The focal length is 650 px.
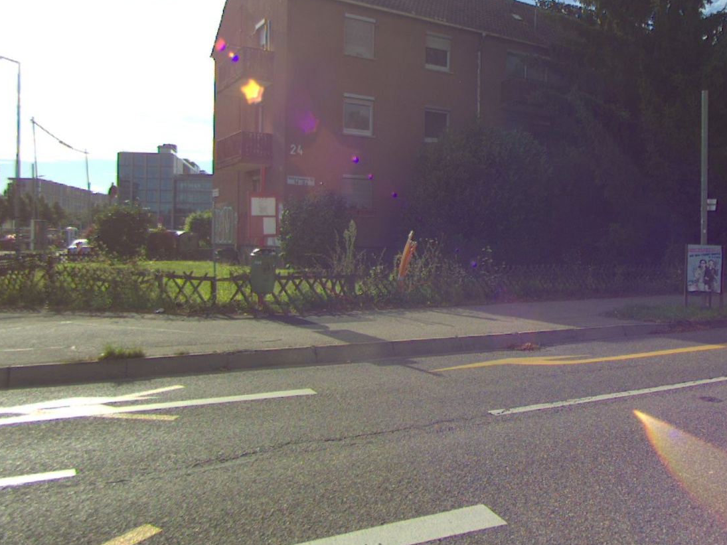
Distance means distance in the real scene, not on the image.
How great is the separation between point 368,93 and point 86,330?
16.9 meters

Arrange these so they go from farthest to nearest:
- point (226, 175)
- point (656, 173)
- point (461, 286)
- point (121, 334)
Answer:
point (226, 175) > point (656, 173) > point (461, 286) > point (121, 334)

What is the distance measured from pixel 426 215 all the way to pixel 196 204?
23203 millimetres

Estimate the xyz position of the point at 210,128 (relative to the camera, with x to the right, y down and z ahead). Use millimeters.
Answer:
(-6868, -6283, 30220)

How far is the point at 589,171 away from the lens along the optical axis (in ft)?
66.7

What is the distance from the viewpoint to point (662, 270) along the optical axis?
51.5 ft

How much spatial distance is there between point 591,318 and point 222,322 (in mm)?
5431

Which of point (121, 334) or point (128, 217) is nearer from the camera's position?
point (121, 334)

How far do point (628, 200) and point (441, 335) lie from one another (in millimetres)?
13209

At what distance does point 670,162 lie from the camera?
1838 centimetres

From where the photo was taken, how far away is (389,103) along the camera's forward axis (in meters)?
24.0

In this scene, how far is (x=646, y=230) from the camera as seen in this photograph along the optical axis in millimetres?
20633

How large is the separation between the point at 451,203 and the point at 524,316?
10151 millimetres

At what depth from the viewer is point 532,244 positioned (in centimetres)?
2023

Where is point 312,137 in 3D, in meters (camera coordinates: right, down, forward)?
(-1.75, -4.50, 22.74)

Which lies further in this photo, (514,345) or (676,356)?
(514,345)

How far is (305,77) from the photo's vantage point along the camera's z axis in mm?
22513

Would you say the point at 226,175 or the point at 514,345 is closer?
the point at 514,345

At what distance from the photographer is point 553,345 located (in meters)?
8.32

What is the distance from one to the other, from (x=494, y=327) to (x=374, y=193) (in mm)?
15533

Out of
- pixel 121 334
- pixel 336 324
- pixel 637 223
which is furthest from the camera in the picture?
pixel 637 223

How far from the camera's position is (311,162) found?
2278 centimetres

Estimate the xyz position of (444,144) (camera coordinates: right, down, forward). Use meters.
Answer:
(2.62, -3.96, 20.75)
